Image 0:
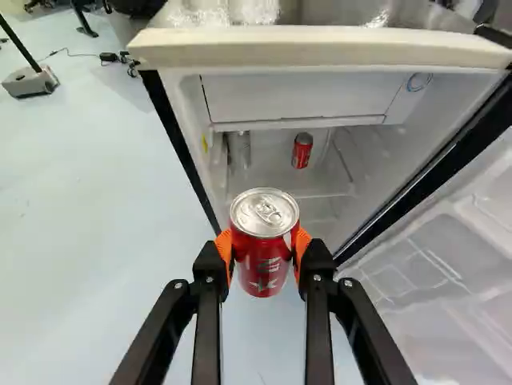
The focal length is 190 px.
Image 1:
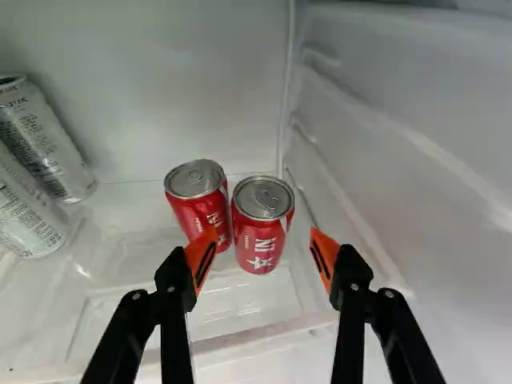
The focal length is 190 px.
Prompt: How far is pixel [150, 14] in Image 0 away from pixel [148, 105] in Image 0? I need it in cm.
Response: My estimate is 76 centimetres.

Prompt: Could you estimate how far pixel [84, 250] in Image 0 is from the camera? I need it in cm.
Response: Around 87 centimetres.

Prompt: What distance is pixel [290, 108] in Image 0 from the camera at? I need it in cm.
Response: About 32 centimetres.

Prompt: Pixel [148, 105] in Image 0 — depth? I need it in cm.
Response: Around 154 centimetres.

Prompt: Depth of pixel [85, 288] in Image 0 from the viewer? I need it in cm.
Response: Depth: 78 centimetres.

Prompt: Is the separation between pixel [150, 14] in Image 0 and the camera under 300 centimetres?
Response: Yep

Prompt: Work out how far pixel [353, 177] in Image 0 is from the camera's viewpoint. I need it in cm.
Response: It's roughly 59 centimetres from the lens.

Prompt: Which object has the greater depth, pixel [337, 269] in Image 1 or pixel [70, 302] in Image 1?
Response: Pixel [70, 302] in Image 1, it's more distant.

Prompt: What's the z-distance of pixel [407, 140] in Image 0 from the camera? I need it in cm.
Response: That's 38 centimetres.

